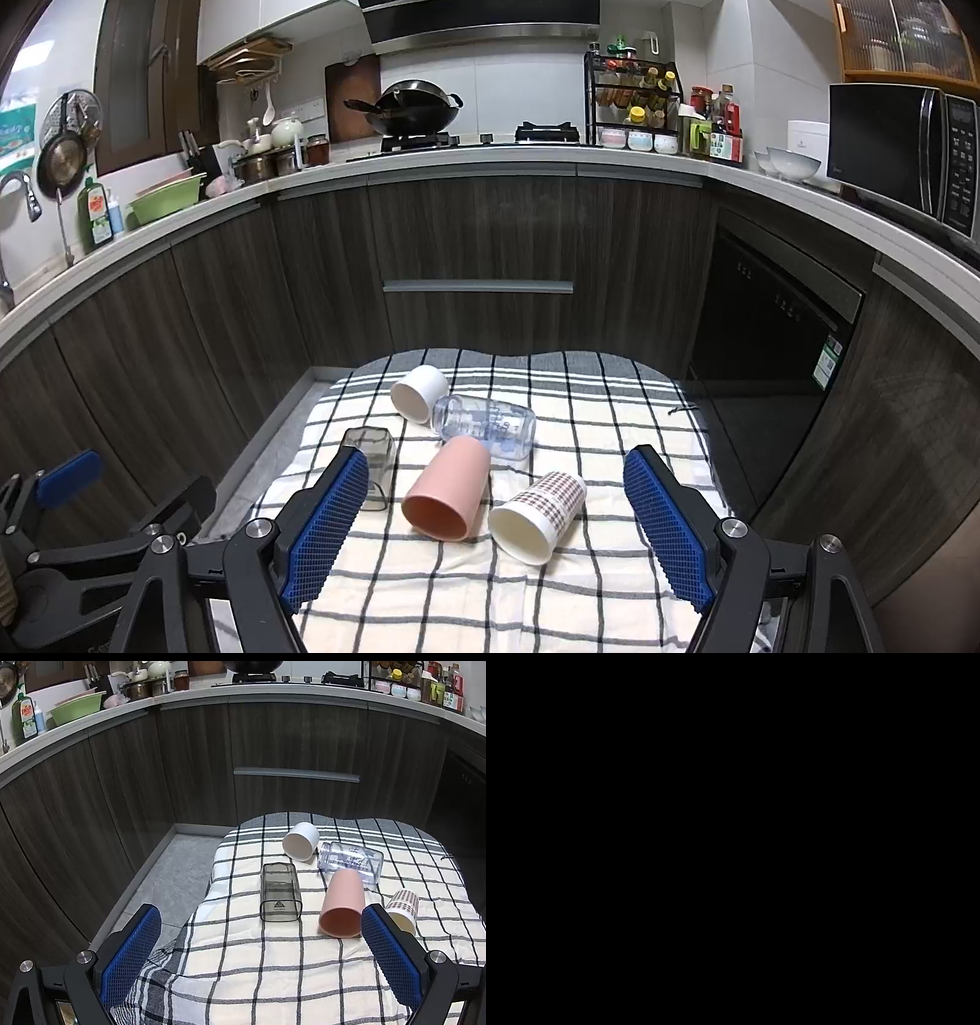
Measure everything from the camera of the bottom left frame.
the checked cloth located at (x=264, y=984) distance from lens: 30 cm.
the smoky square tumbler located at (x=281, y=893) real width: 8 cm.
